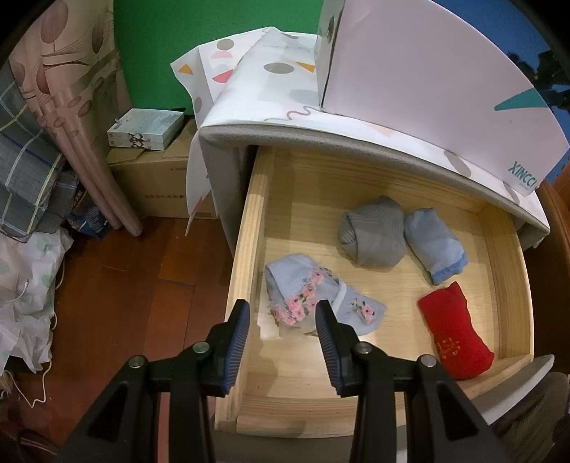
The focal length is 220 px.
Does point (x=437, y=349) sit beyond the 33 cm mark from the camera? No.
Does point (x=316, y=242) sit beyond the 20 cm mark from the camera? Yes.
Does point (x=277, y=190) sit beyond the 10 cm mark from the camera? Yes.
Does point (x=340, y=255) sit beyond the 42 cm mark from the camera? No.
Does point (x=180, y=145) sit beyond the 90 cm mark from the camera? No.
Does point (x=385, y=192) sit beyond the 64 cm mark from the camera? No.
